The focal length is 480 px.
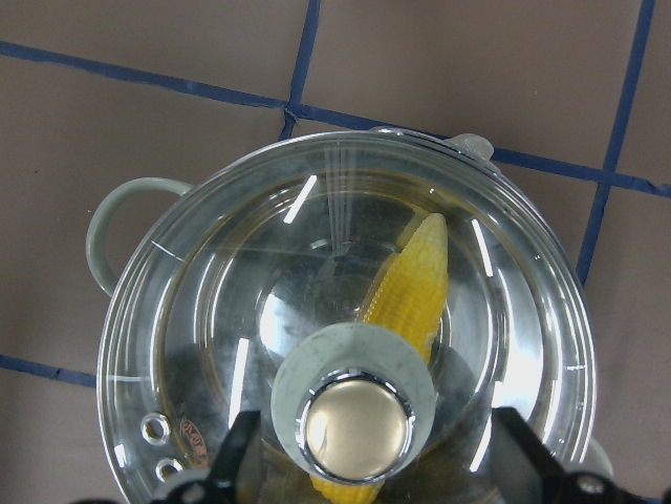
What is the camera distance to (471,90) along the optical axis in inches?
14.13

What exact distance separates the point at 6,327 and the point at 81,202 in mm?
116

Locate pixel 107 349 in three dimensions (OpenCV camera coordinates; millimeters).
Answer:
(-118, 50, 243)

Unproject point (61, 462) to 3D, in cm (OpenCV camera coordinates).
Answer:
(-22.3, 17.0, 38.3)

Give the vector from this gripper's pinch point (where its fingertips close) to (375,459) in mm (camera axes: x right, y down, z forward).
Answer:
(2, 18, 20)

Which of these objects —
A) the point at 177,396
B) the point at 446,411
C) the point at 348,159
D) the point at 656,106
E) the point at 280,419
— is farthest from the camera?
the point at 656,106

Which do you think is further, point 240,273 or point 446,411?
point 446,411

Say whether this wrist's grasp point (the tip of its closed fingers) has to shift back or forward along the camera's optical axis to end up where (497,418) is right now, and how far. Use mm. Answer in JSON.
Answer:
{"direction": "back", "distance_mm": 22}

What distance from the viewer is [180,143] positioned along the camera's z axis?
0.365 meters

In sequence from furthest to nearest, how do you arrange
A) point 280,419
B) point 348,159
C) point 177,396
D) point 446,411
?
1. point 446,411
2. point 177,396
3. point 348,159
4. point 280,419

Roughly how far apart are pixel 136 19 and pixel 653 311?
0.447 metres

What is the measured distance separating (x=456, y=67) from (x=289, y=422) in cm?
28.2

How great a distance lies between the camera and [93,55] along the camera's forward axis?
36.2cm

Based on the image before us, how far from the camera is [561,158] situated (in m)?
0.361

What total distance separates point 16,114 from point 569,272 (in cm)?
39.8

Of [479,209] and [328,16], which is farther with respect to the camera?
[328,16]

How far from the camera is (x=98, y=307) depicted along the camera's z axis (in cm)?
37.5

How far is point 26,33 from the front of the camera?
36.2 centimetres

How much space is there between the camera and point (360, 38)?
1.175ft

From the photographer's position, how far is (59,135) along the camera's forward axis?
1.202 ft

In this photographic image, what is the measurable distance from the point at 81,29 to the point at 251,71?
0.132m

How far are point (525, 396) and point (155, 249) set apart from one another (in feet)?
0.697

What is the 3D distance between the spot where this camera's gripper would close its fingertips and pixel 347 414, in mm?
22

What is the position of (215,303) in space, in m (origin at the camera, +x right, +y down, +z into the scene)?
(-0.072, 0.031, 0.276)

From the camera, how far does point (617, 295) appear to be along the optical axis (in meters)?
0.367

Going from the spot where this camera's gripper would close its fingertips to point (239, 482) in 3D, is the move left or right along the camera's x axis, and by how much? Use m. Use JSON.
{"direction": "left", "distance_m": 0.034}

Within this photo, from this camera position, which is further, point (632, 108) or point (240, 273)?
point (632, 108)
